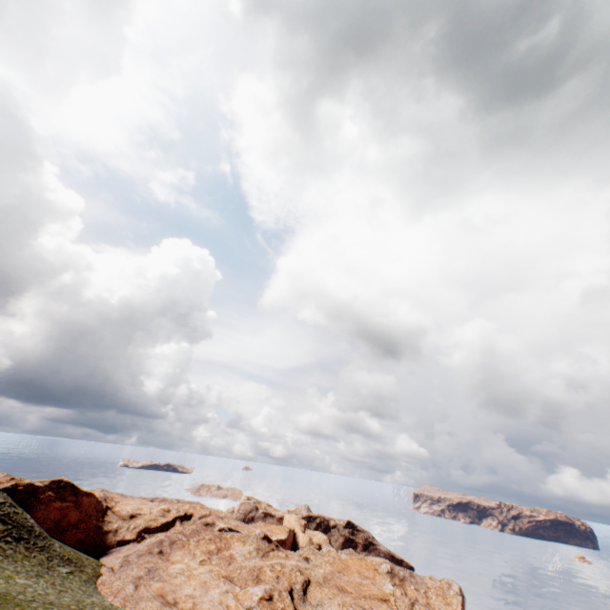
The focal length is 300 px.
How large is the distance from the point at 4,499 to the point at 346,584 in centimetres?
4362

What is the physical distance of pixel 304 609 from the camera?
35.1m

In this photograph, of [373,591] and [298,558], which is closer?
[373,591]

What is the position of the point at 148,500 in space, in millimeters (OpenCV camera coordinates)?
(-39422, 49248, 76688)

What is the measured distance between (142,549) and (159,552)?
7.97ft

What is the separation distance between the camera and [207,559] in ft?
149

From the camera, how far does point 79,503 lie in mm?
47531

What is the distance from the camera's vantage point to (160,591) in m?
31.3

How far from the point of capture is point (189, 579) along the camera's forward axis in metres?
35.5

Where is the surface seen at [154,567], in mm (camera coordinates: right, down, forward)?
(-18042, 31559, 36656)

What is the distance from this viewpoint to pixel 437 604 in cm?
5381

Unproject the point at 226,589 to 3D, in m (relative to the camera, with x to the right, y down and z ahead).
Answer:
(-8.99, 32.53, 34.88)

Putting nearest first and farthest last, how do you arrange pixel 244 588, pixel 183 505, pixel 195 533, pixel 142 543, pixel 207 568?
pixel 244 588 < pixel 207 568 < pixel 142 543 < pixel 195 533 < pixel 183 505

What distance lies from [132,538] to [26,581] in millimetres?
34710

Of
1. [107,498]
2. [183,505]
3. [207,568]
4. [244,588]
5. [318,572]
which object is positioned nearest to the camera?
[244,588]

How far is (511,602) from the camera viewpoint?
75812 mm

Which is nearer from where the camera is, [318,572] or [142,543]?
[318,572]

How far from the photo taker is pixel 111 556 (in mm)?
44531

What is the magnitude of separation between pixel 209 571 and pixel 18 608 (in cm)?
2415

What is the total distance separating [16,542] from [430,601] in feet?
210

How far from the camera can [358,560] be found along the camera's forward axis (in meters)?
49.9

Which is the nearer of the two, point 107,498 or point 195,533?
point 195,533

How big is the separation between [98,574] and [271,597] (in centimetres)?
1940
